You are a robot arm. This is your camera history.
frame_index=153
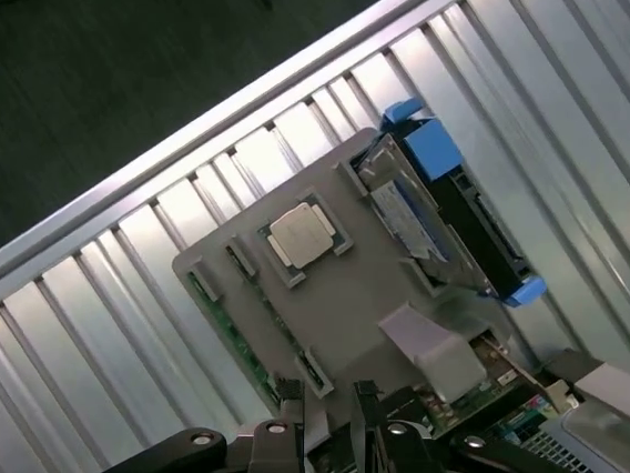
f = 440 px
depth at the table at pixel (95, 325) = 0.369 meters
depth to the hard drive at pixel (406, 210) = 0.273 meters
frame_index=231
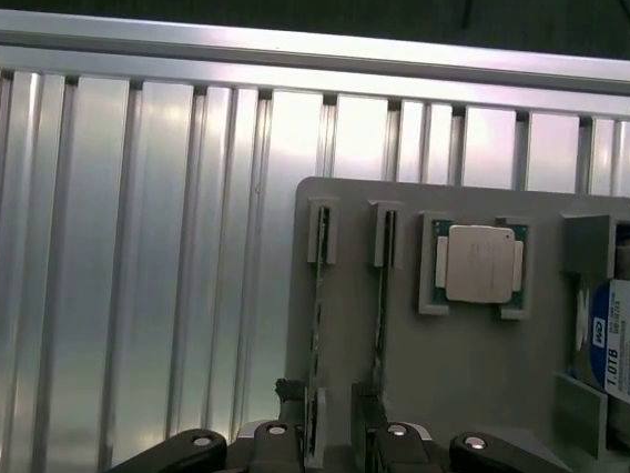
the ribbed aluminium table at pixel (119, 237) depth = 0.262 meters
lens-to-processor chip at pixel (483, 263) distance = 0.246 meters
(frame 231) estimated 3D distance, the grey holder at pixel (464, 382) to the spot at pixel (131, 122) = 0.254 meters
